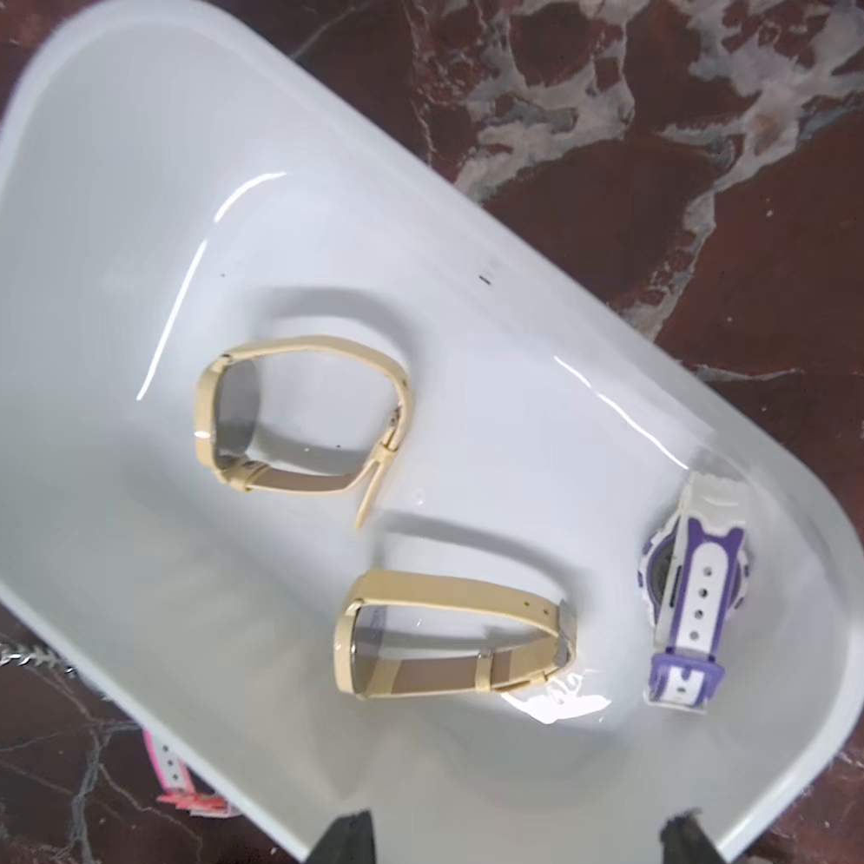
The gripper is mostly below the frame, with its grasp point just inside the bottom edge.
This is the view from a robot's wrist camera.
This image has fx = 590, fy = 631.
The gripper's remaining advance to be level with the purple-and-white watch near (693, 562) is 7.4 centimetres.
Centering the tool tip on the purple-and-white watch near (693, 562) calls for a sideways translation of 4.9 centimetres to the right.
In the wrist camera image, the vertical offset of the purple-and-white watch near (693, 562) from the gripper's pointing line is 0.6 centimetres up.
